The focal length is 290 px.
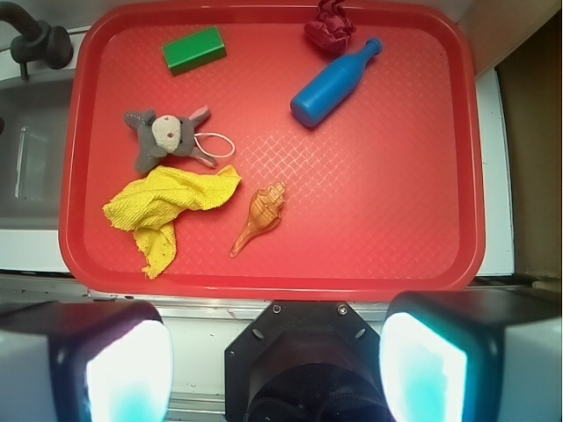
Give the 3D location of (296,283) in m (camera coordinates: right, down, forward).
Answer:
(0.027, 0.065, 0.274)

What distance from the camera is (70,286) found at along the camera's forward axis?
290 millimetres

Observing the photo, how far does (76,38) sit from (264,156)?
267 mm

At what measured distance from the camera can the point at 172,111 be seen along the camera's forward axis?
298 millimetres

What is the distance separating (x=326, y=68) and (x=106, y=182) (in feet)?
0.82

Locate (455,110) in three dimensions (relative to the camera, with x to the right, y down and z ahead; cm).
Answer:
(19.4, -10.9, 28.8)

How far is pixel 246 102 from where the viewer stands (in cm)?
29.6

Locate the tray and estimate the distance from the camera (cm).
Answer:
(396, 175), 28.5 cm

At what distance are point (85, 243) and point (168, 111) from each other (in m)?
0.16

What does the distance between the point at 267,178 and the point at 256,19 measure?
17.4 cm

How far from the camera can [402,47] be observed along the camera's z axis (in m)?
0.30

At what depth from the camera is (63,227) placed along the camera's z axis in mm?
277

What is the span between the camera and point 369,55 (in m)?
0.28

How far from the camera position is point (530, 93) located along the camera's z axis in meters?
0.26

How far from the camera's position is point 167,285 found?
0.892 feet

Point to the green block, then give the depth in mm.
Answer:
(193,49), 291 mm
